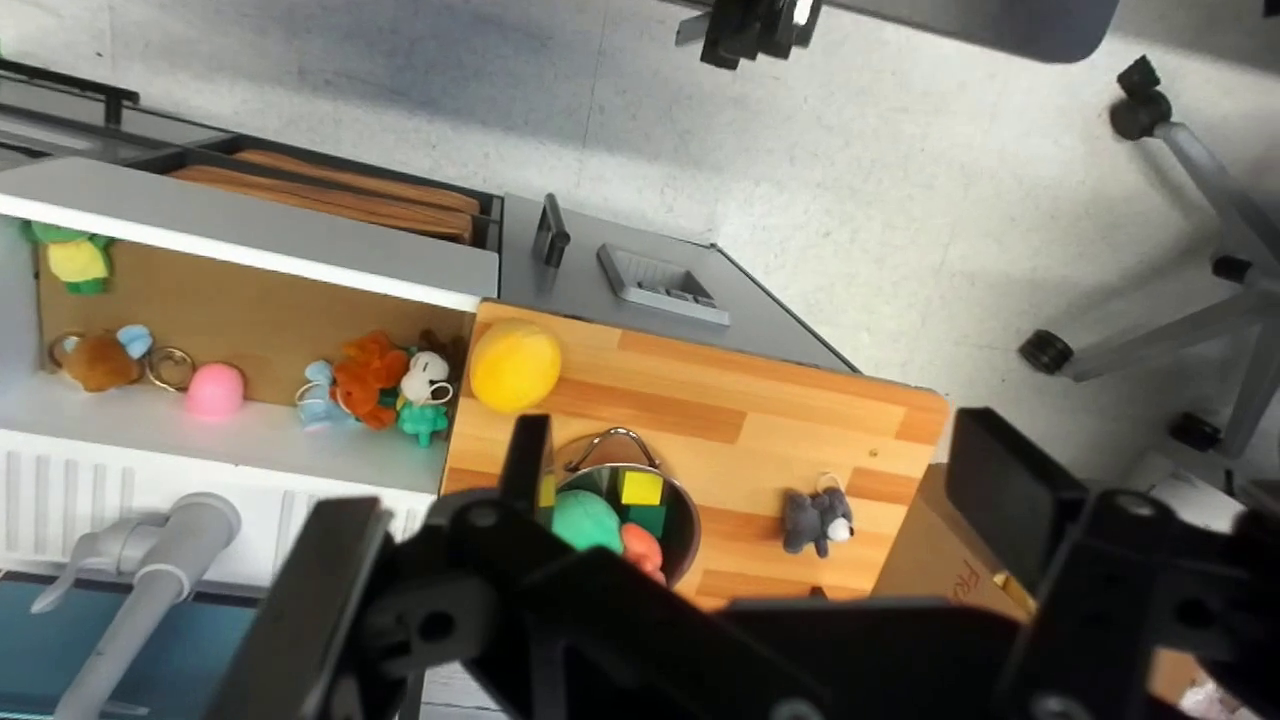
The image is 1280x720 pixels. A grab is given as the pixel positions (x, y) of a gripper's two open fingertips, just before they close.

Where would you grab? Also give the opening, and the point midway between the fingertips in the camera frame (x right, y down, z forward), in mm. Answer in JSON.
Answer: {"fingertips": [[458, 362], [572, 368]], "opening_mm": 81, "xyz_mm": [-88, 3, 530]}

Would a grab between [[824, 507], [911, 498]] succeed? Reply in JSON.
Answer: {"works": false, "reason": "finger_hits_object"}

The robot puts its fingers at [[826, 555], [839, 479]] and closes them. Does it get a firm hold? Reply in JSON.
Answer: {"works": true}

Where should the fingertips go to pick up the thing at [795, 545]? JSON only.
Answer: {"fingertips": [[767, 543], [855, 491]]}

